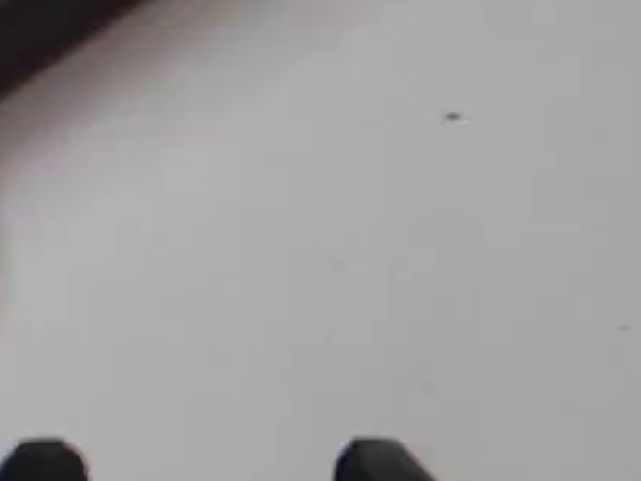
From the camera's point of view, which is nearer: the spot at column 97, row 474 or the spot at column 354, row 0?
The spot at column 354, row 0
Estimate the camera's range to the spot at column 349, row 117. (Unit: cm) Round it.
19 centimeters
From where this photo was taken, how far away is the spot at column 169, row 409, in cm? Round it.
21 centimeters
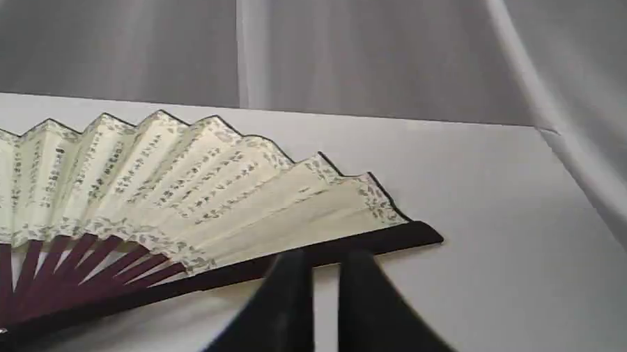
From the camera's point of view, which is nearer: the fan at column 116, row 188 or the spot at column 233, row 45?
The fan at column 116, row 188
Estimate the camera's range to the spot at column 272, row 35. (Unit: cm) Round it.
140 centimeters
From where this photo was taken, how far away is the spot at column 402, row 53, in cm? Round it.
143 centimeters
